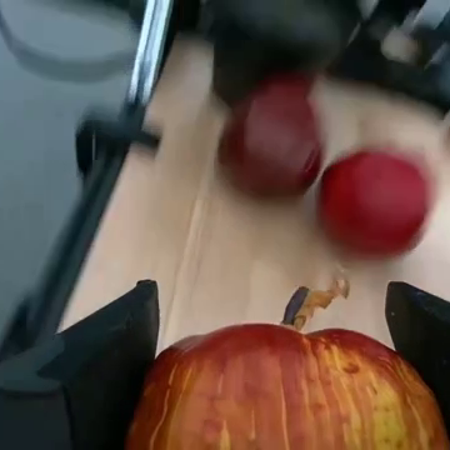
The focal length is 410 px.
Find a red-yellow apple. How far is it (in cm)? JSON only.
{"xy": [280, 388], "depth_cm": 7.0}
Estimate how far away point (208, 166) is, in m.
0.330
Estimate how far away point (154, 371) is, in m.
0.082
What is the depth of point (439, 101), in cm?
45.6
